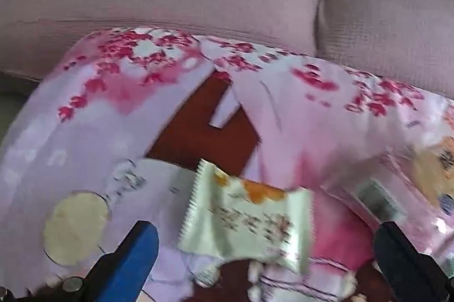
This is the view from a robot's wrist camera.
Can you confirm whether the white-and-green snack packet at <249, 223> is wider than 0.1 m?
No.
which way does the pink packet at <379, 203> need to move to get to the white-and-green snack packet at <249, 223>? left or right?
left
